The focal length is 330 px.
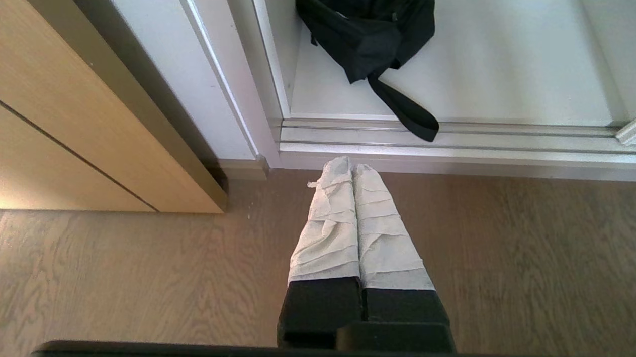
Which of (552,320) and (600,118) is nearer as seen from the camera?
(552,320)

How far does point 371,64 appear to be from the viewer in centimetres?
75.1

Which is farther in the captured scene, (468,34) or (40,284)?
(468,34)

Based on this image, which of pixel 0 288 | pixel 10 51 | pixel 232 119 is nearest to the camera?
pixel 10 51

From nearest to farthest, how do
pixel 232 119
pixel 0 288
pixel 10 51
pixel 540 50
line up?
pixel 10 51 → pixel 232 119 → pixel 0 288 → pixel 540 50

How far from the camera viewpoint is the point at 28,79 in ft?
1.234

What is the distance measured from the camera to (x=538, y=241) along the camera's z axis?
0.700 metres

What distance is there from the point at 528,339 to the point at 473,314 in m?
0.106

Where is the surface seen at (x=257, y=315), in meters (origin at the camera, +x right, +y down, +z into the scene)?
(-0.122, 0.278, 0.655)

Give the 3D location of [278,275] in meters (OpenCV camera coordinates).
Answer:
(-0.084, 0.207, 0.688)

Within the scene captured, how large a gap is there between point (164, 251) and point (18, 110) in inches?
15.14

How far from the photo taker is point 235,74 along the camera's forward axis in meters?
0.522

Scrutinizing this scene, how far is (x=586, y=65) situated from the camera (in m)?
0.778

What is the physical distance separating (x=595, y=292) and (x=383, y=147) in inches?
20.45

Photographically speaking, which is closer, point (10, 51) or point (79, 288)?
point (10, 51)

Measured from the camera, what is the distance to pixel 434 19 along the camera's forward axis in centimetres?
86.1

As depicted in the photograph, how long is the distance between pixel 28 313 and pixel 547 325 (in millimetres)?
1065

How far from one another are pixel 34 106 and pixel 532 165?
0.917 meters

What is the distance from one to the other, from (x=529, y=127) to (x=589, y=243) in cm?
28.2

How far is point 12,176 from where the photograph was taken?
633 millimetres

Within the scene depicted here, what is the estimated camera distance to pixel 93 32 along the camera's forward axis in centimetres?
35.5

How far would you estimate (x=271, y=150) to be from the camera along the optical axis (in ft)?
2.414

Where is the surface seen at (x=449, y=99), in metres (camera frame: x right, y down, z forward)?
(0.310, -0.186, 0.764)
